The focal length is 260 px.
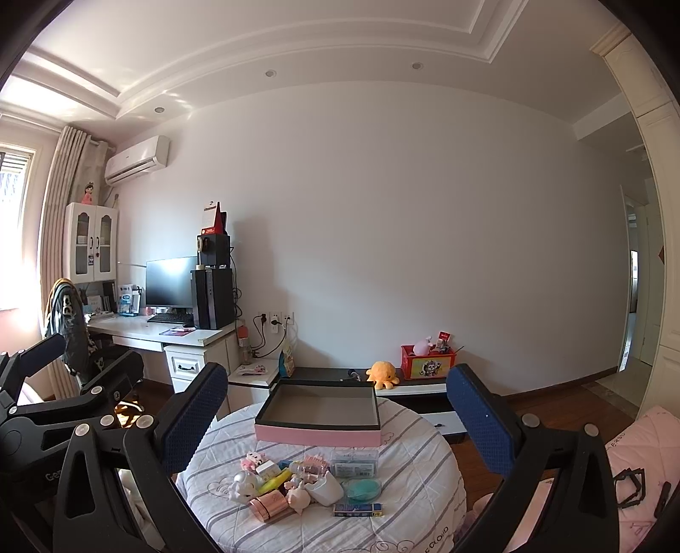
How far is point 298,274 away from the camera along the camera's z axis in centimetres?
173.9

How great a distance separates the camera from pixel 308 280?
5.698 ft

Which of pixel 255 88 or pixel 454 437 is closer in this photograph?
pixel 454 437

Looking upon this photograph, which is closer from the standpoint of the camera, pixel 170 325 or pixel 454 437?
pixel 454 437

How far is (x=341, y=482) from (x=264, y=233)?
1.628m

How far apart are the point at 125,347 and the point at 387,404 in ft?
6.085

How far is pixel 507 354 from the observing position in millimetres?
1660

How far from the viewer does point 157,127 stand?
1757 mm

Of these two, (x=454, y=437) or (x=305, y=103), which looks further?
(x=305, y=103)

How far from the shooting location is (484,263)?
1.635 meters

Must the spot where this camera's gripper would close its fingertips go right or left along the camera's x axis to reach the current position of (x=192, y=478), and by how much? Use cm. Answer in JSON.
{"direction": "left", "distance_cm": 27.7}

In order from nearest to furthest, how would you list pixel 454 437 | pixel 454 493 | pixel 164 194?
pixel 454 493
pixel 454 437
pixel 164 194

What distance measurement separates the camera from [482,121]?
1.534 m

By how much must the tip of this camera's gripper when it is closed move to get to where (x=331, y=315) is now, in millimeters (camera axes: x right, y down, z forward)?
(-24, 126, 1612)

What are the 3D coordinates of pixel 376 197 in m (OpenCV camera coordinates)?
(0.279, -0.629, 1.667)

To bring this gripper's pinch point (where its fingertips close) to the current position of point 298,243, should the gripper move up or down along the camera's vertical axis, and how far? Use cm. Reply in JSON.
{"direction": "up", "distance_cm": 35.9}

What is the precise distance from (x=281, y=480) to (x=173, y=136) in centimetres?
263.1

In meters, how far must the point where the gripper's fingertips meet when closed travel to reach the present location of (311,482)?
0.371

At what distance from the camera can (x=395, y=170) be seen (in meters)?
1.642

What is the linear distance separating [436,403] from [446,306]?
26.14 inches

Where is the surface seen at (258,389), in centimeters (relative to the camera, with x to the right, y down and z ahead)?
(-44.6, 57.0, 140.9)

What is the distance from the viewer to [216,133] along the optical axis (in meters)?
1.715

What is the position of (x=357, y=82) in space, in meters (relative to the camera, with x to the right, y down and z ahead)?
(0.175, -1.655, 1.590)

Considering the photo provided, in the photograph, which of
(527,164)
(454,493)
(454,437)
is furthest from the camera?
(527,164)

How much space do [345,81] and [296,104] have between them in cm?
44.4

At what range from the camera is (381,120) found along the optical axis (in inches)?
63.50

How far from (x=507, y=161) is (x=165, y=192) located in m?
2.826
